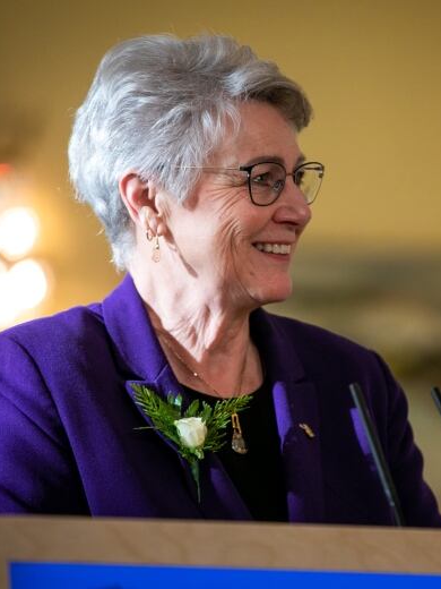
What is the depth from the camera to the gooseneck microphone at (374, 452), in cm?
419.9
